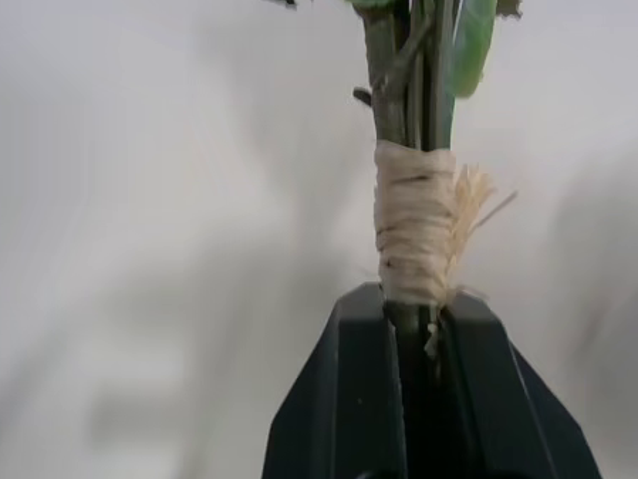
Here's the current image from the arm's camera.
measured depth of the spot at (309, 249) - 20 centimeters
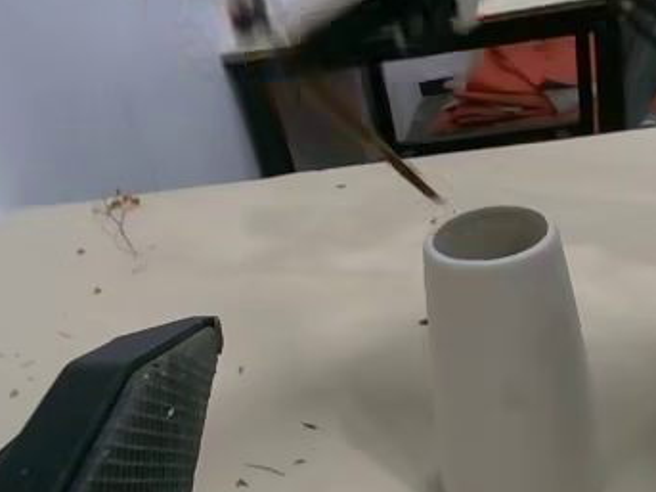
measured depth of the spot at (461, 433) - 32 centimeters
